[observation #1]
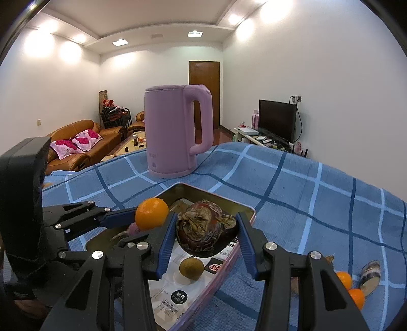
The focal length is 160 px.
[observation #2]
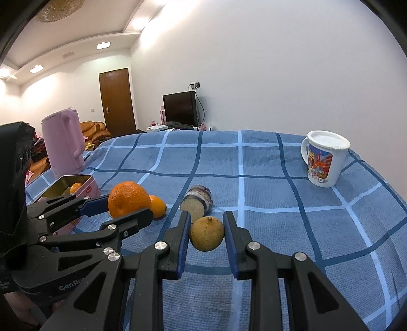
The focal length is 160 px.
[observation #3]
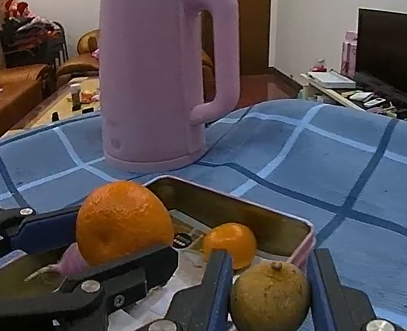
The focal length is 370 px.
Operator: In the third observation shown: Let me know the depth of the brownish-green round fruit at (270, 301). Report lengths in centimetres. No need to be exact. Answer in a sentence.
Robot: The distance from the camera to the brownish-green round fruit at (270, 301) is 10 cm.
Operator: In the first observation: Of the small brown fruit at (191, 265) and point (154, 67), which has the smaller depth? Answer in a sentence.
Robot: Of the small brown fruit at (191, 265) and point (154, 67), nearest the camera position is the small brown fruit at (191, 265).
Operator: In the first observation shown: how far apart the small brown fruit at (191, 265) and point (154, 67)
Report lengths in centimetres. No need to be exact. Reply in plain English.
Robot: Straight-line distance, the small brown fruit at (191, 265) to point (154, 67): 463 cm.
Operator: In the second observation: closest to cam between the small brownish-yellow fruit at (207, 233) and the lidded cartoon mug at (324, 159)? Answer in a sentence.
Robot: Between the small brownish-yellow fruit at (207, 233) and the lidded cartoon mug at (324, 159), the one more in the foreground is the small brownish-yellow fruit.
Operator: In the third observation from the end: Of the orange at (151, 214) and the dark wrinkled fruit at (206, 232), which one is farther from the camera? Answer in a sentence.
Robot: Between the orange at (151, 214) and the dark wrinkled fruit at (206, 232), the one that lies farther from the camera is the orange.
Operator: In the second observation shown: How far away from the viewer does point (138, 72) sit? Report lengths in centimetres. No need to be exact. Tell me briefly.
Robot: The distance from the camera to point (138, 72) is 295 cm.
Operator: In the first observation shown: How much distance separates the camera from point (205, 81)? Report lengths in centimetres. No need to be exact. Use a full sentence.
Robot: The distance from the camera to point (205, 81) comes out to 380 cm.
